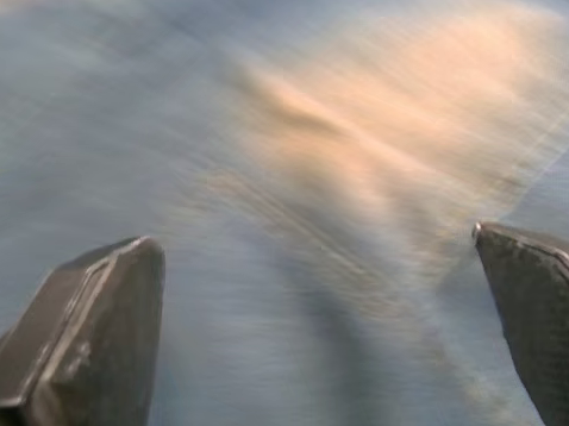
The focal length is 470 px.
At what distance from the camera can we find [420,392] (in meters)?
0.108

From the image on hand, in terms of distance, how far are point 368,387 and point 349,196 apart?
0.190ft

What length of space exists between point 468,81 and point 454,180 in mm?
54

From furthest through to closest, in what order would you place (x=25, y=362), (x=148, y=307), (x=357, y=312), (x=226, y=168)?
(x=226, y=168) → (x=357, y=312) → (x=148, y=307) → (x=25, y=362)

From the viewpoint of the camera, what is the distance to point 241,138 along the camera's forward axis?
165 millimetres

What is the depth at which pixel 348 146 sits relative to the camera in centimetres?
16.0

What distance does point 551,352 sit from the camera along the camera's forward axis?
7.5 cm

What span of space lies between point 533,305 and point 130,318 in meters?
0.068

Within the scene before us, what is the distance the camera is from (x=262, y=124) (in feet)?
0.553

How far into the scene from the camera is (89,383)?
0.062m

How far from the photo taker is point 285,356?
0.116m

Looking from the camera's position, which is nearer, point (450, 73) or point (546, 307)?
point (546, 307)

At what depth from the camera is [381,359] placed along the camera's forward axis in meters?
0.113

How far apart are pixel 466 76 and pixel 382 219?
0.084 m

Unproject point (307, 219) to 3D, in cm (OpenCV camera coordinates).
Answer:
(0.7, 0.2, 14.1)

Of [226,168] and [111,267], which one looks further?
[226,168]

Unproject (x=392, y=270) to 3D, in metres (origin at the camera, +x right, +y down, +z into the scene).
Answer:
(0.030, 0.016, 0.128)

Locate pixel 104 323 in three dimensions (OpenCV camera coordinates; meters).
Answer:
(-0.026, 0.016, 0.066)

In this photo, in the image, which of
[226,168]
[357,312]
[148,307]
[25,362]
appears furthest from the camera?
[226,168]

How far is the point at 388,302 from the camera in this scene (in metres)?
0.122

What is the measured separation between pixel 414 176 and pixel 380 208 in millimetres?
20

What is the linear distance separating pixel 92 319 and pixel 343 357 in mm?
69
